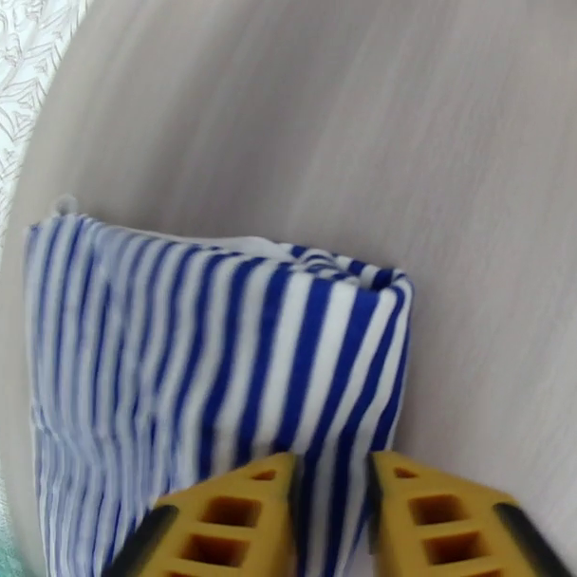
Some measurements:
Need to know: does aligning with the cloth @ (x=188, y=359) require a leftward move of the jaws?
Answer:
Yes.
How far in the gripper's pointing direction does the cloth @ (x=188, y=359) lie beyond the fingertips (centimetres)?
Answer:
Estimated 1.8 cm.
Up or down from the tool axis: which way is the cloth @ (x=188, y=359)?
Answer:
You'd move up.
